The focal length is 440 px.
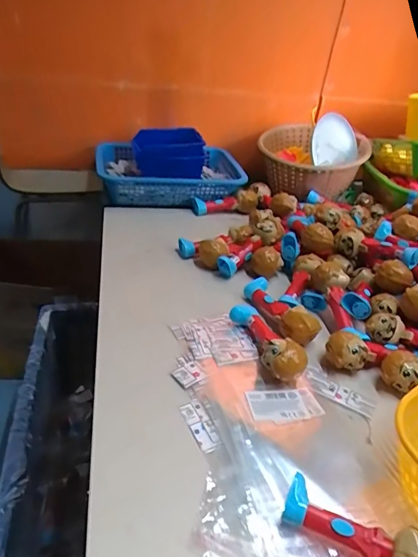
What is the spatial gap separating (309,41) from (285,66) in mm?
93

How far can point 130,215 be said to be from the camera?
0.811m

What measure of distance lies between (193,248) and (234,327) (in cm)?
17.9

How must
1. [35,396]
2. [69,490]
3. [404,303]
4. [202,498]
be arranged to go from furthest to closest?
1. [35,396]
2. [69,490]
3. [404,303]
4. [202,498]

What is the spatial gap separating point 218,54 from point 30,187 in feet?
3.016

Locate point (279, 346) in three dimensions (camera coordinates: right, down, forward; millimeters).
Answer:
(76, 72, 466)

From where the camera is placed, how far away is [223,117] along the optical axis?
0.984 meters

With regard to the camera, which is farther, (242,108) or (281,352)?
(242,108)

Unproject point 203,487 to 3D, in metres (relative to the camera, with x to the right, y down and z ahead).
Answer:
(-0.005, 0.176, 0.366)

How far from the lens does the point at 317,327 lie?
52.8 centimetres

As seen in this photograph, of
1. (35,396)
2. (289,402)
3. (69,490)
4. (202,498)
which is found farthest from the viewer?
(35,396)

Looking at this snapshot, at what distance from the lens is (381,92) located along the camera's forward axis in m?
1.028

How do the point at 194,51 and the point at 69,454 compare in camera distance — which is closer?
the point at 69,454

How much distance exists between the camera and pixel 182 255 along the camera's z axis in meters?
0.692

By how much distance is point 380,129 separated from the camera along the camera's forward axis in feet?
3.638

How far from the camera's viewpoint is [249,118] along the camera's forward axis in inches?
40.27

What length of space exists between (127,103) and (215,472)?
2.792 feet

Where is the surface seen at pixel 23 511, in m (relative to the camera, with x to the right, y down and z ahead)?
(-0.342, 0.430, 0.804)

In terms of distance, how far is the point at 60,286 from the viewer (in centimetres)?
126.0

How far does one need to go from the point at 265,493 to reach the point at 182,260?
15.81 inches

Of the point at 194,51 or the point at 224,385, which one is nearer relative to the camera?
the point at 224,385

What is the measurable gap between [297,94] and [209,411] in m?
0.865

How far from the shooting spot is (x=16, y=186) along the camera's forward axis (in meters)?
1.577
